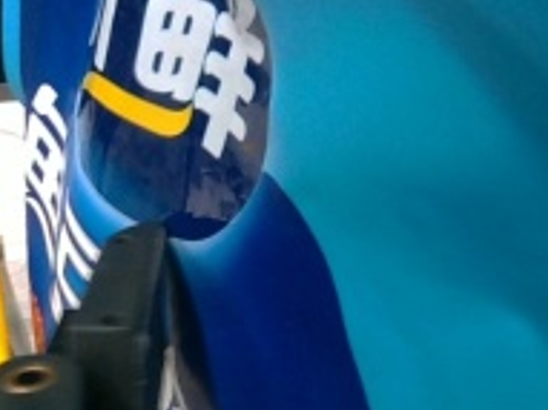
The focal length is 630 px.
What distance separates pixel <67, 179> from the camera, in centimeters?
Roughly 12.0 cm from the viewpoint.
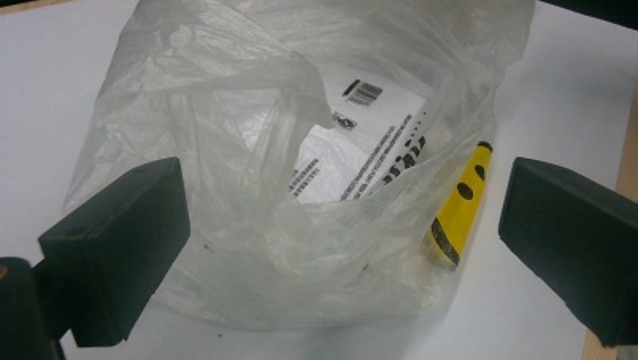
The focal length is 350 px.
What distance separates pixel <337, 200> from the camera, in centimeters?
Roughly 21.9 cm from the viewpoint.
